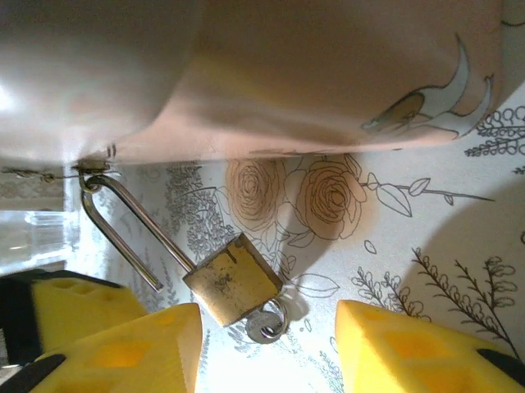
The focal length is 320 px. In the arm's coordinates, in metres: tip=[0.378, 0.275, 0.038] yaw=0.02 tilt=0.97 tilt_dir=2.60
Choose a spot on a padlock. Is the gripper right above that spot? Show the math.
Padlock: at (235, 279)
Going straight down, the gripper lands at: (323, 300)
Error right in the picture ≈ -0.026 m
Error up in the picture ≈ 0.007 m
Picture right, in the arm's axes = (cos(yaw), sin(yaw)) = (cos(0.02), sin(0.02)) = (1.000, 0.020)
Picture up, in the arm's axes = (-sin(yaw), cos(yaw)) = (-0.020, 1.000)
Move = error right × picture right + error up × picture up = -0.026 × (1.000, 0.020) + 0.007 × (-0.020, 1.000) = (-0.026, 0.006) m
Goal = tip + move = (0.378, 0.275) + (-0.026, 0.006) = (0.352, 0.281) m
Length of the move = √((-0.026)² + 0.006²) = 0.027 m
Lined up (within 0.02 m)? 0.027 ≥ 0.02, so no
